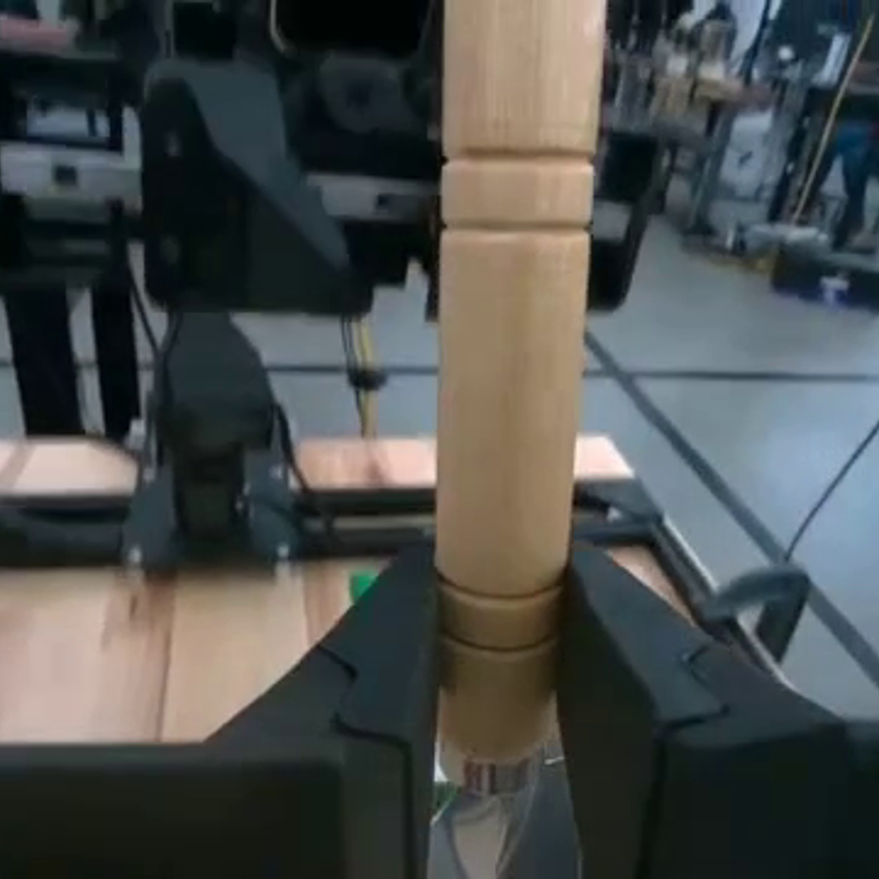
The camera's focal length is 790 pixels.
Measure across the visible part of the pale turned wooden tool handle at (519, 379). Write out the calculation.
Actual span ≈ 1.6 cm
Opposite edges: (440, 378), (579, 381)
Span in pixels = √((579 - 440)² + (381 - 378)²) = 139 px
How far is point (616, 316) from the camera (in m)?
3.668
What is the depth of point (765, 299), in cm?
405.7
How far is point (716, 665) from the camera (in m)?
0.070
